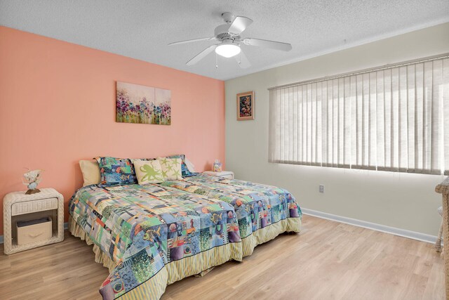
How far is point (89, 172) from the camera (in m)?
3.29
